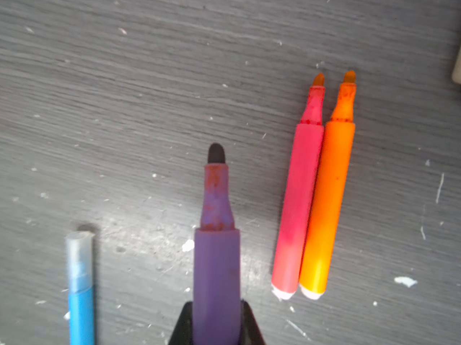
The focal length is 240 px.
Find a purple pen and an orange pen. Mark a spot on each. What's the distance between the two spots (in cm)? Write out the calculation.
Purple pen: at (217, 235), depth ~ 7.4 cm
Orange pen: at (340, 129), depth ~ 12.7 cm
Offset in the image plane ~ 7.5 cm
Depth offset = 12.7 - 7.4 = 5.3 cm
Distance = sqrt(offset in the image plane**2 + depth offset**2) = sqrt(7.5**2 + 5.3**2) = 9.2 cm
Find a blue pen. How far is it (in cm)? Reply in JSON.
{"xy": [78, 241], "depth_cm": 16.0}
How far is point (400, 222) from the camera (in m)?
0.144
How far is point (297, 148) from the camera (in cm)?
13.3
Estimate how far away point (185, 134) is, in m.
0.152
